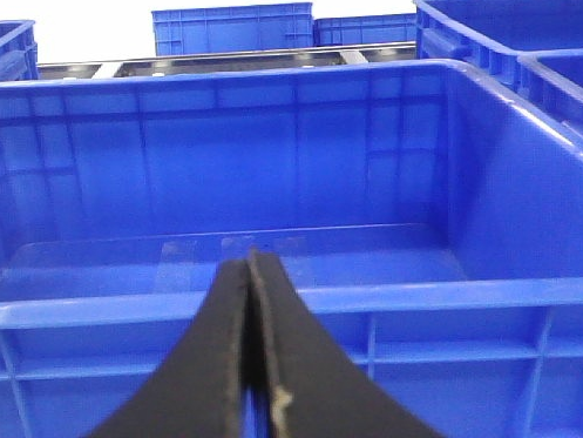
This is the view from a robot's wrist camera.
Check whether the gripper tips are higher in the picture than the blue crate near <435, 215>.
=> No.
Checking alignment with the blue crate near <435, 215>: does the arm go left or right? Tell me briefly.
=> The blue crate near <435, 215> lies to the gripper's right.
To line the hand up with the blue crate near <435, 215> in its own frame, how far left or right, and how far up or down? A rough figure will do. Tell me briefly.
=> You'd move 18 cm to the right and 18 cm down.
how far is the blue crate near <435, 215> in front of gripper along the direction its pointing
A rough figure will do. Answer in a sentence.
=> The forward distance from the fingertips along the gripper's axis to the blue crate near <435, 215> is 37 cm.
